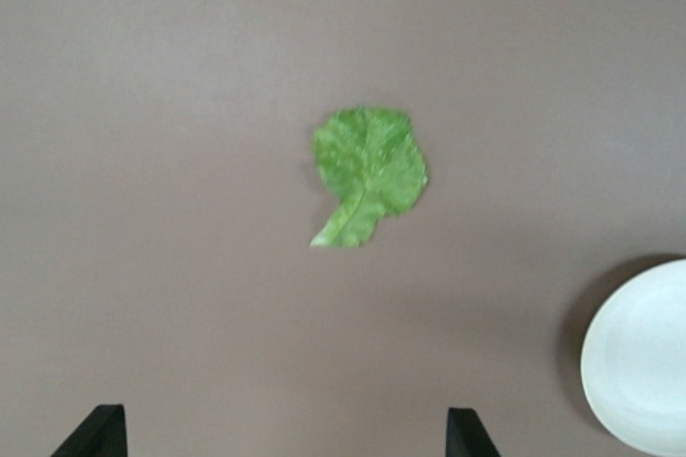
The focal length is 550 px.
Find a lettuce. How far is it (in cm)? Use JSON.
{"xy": [369, 170], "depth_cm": 59.1}
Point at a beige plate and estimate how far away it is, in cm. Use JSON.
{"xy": [676, 358], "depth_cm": 59.2}
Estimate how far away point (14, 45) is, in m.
0.606
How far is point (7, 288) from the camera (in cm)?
65.9
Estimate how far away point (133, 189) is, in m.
0.624
